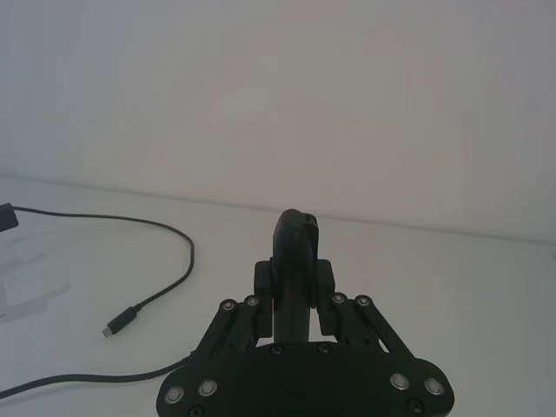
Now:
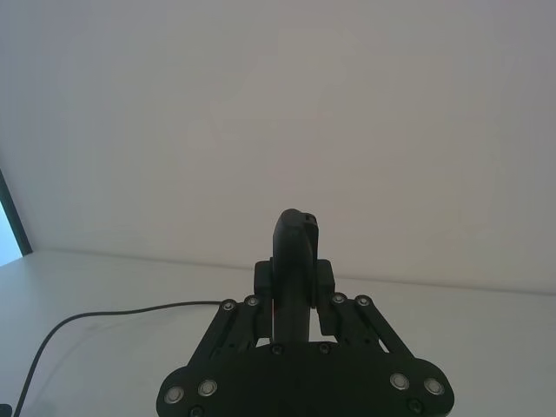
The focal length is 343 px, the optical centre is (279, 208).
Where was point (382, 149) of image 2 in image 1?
[315, 88]
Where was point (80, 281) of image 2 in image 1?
[4, 197]
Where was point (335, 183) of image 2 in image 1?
[270, 117]
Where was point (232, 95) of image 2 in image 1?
[174, 17]
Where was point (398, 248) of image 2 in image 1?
[322, 184]
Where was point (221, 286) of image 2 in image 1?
[155, 208]
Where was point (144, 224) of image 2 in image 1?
[77, 146]
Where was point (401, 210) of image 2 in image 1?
[327, 148]
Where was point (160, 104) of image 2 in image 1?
[97, 16]
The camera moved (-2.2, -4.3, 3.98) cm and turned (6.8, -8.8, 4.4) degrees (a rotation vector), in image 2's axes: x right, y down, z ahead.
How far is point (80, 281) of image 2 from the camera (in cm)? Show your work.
In image 1: (4, 197)
Lens distortion: small
Corrected for the turn = (4, 197) rotated by (-6.8, 8.8, -4.4) degrees = (82, 254)
Shift in y = 254 − 281 = -27 px
Pixels from centre = 254 − 208 = 46 px
Depth = (focal length × move down − pixels from centre × move ahead) ÷ shift = (343 × (-4.3) − 46 × 3.98) ÷ (-27) = (-1474.9 − 183.08) ÷ (-27) = -1657.98 ÷ (-27) = 61.4 cm
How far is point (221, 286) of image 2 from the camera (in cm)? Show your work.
In image 1: (155, 208)
Lens distortion: small
Corrected for the turn = (155, 208) rotated by (-6.8, 8.8, -4.4) degrees = (213, 255)
Shift in y = 255 − 286 = -31 px
Pixels from centre = 255 − 208 = 47 px
Depth = (focal length × move down − pixels from centre × move ahead) ÷ shift = (343 × (-4.3) − 47 × 3.98) ÷ (-31) = (-1474.9 − 187.06) ÷ (-31) = -1661.96 ÷ (-31) = 53.6 cm
